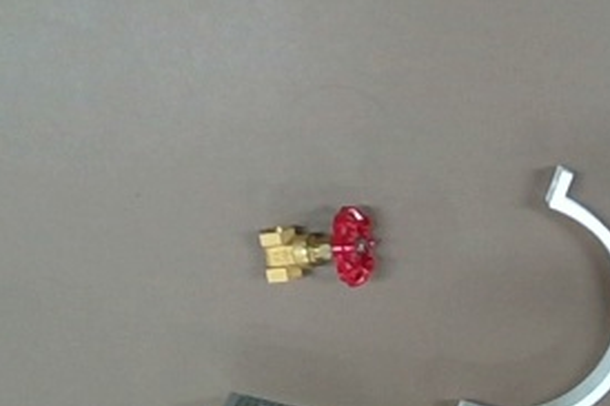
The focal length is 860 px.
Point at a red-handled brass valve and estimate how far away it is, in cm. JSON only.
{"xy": [298, 251], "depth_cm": 56.0}
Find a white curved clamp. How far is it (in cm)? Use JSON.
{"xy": [593, 389], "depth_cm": 57.2}
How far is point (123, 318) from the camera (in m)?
0.59
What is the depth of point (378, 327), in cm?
59.0
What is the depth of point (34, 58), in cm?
56.4
